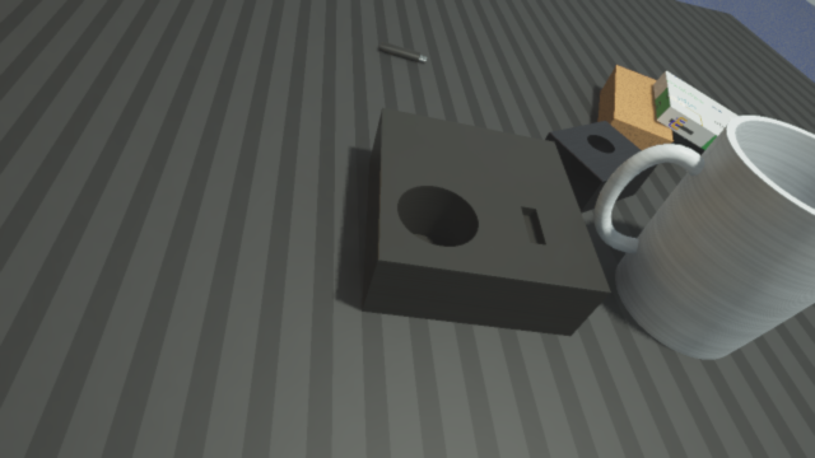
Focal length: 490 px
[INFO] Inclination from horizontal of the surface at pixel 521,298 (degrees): 90 degrees
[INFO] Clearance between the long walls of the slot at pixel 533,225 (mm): 10 millimeters
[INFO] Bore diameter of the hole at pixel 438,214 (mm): 46 millimeters
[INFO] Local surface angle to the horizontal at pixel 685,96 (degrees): 10 degrees
